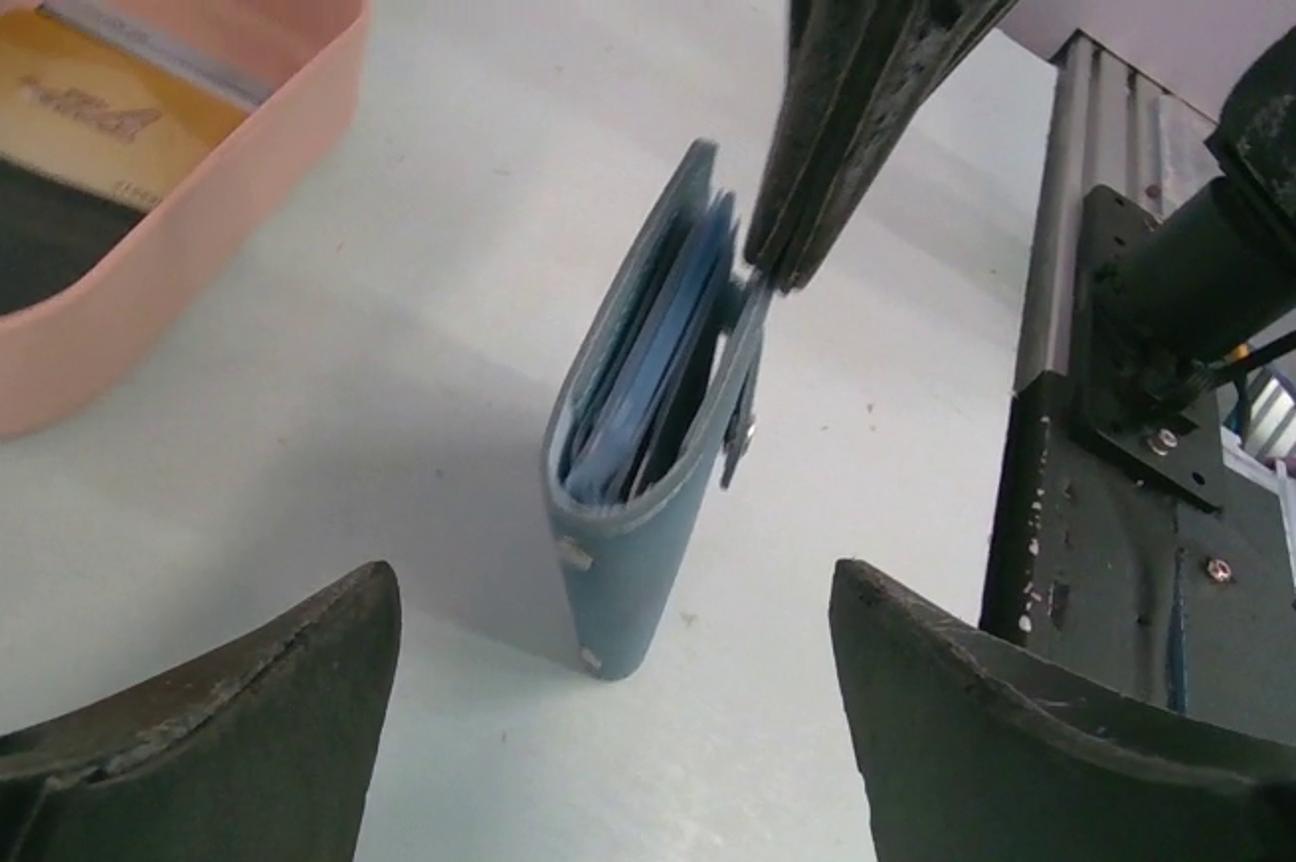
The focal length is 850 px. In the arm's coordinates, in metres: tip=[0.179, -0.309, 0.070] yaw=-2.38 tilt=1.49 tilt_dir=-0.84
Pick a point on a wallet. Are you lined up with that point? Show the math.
Wallet: at (651, 414)
Spot straight below the gripper: (614, 579)
Error right in the picture ≈ -0.004 m
Error up in the picture ≈ 0.013 m
Picture right, in the arm's axes = (cos(yaw), sin(yaw)) = (cos(-2.38), sin(-2.38)) = (-0.724, -0.690)
Picture up, in the arm's axes = (-sin(yaw), cos(yaw)) = (0.690, -0.724)
Move = error right · picture right + error up · picture up = -0.004 · (-0.724, -0.690) + 0.013 · (0.690, -0.724) = (0.012, -0.007) m
Goal = tip + move = (0.179, -0.309) + (0.012, -0.007) = (0.191, -0.316) m
Length of the move = √(0.012² + (-0.007)²) = 0.014 m
Lined up (within 0.02 m)? 0.014 < 0.02, so yes
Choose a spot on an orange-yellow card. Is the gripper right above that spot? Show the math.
Orange-yellow card: at (40, 93)
Spot straight below the gripper: (614, 579)
Error right in the picture ≈ -0.147 m
Error up in the picture ≈ 0.144 m
Picture right, in the arm's axes = (cos(yaw), sin(yaw)) = (cos(-2.38), sin(-2.38)) = (-0.724, -0.690)
Picture up, in the arm's axes = (-sin(yaw), cos(yaw)) = (0.690, -0.724)
Move = error right · picture right + error up · picture up = -0.147 · (-0.724, -0.690) + 0.144 · (0.690, -0.724) = (0.206, -0.003) m
Goal = tip + move = (0.179, -0.309) + (0.206, -0.003) = (0.385, -0.312) m
Length of the move = √(0.206² + (-0.003)²) = 0.206 m
Lined up (within 0.02 m)? 0.206 ≥ 0.02, so no
